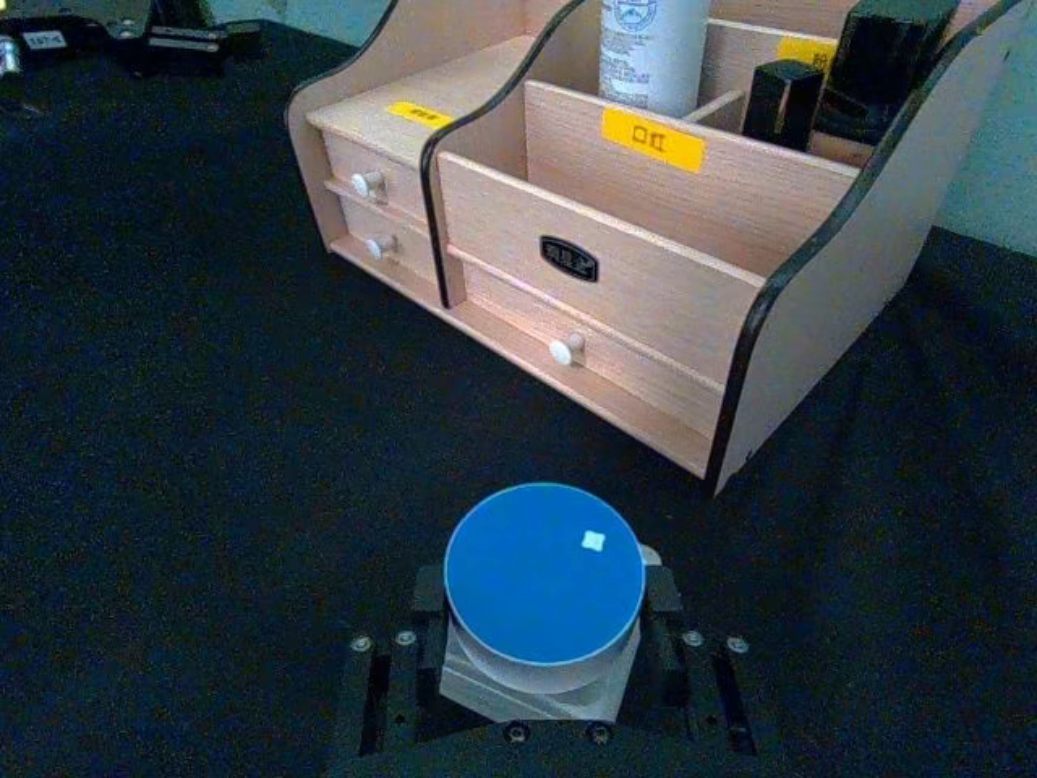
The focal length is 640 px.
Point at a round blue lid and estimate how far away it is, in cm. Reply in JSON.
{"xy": [545, 568], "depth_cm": 14.8}
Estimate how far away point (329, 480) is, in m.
0.268
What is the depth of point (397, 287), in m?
0.356
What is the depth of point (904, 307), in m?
0.321
